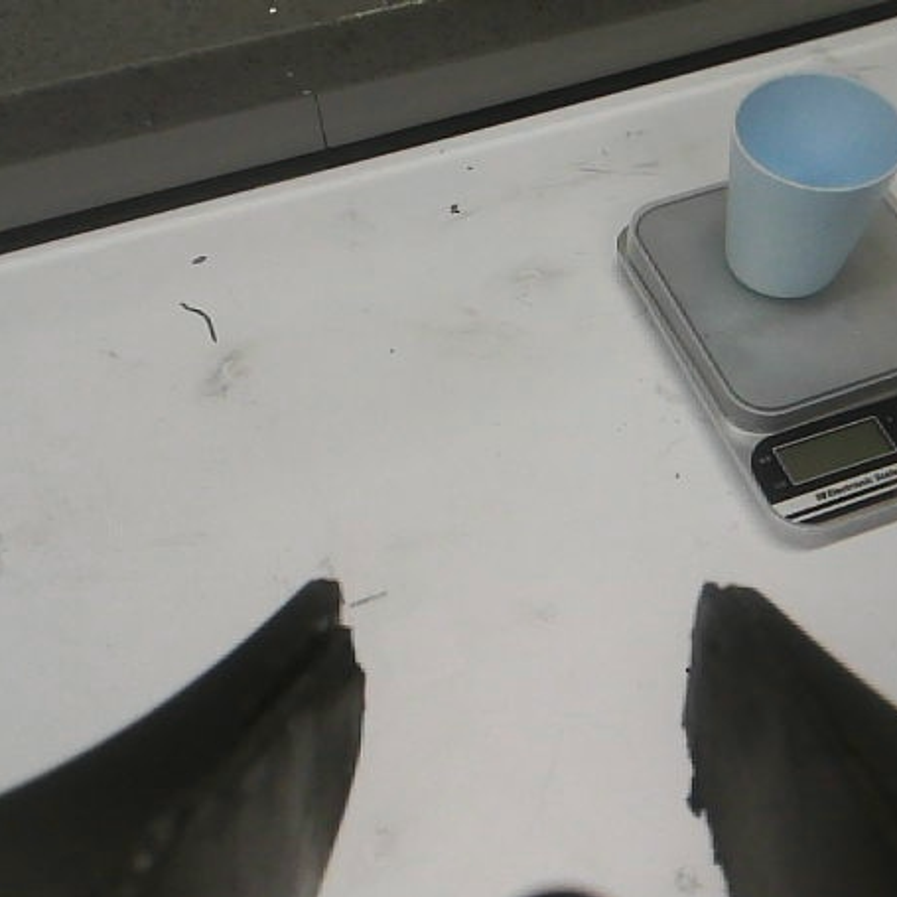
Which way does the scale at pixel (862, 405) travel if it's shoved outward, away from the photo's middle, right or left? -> right
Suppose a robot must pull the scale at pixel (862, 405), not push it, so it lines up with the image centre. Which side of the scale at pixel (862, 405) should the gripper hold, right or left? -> left
